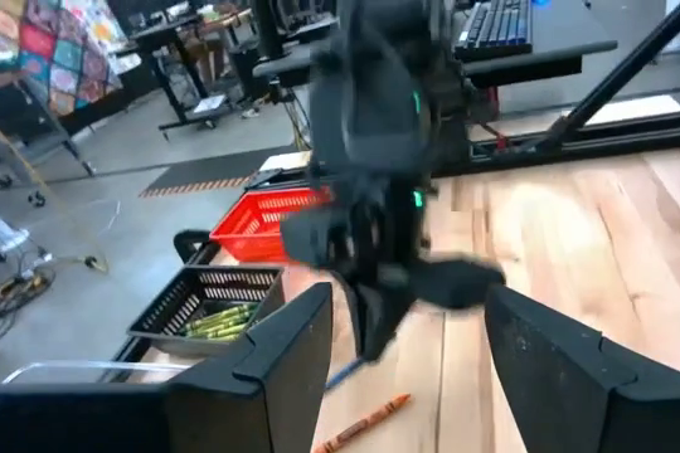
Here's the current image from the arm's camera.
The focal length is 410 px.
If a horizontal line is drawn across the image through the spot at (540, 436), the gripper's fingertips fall above it.
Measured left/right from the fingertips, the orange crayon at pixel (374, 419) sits 0.010 metres to the left.
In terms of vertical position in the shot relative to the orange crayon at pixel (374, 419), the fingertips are further up.
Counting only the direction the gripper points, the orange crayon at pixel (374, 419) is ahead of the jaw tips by 0.175 metres.
